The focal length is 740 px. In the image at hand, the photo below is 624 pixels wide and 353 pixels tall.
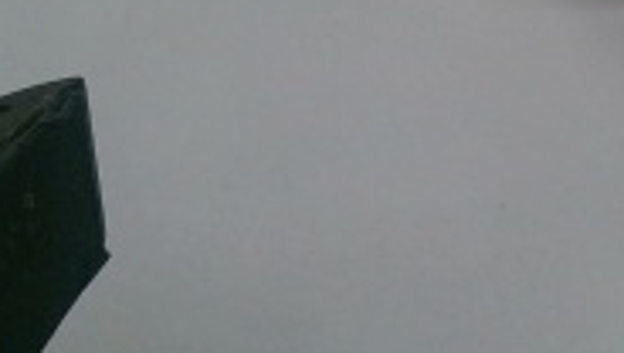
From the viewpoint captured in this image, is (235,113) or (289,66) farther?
(289,66)

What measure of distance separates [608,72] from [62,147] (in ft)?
0.73

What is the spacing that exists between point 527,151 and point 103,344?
0.13m

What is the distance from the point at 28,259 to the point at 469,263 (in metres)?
0.13

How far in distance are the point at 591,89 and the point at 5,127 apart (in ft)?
0.70

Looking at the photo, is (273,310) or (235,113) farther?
(235,113)

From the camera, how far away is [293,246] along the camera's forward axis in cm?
18.5

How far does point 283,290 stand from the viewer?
0.575ft

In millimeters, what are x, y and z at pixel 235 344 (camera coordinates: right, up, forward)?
(-16, -35, 164)

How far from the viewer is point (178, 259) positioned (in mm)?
179

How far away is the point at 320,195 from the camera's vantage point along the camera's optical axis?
7.81 inches

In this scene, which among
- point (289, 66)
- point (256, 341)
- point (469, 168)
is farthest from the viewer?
point (289, 66)

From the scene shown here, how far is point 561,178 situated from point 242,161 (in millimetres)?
92

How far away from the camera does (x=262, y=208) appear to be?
0.634 ft

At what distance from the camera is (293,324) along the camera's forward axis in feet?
0.55

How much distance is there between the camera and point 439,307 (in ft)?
0.57

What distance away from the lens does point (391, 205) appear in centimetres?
19.8

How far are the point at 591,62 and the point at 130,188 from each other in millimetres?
169

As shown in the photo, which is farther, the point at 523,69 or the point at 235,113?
the point at 523,69

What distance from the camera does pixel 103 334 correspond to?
163mm

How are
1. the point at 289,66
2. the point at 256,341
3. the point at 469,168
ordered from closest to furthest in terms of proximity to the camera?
the point at 256,341, the point at 469,168, the point at 289,66

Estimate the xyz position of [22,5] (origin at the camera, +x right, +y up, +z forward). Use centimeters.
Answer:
(-9.6, 5.8, 25.1)

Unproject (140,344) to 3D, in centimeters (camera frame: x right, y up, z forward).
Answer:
(-3.5, -3.4, 16.3)
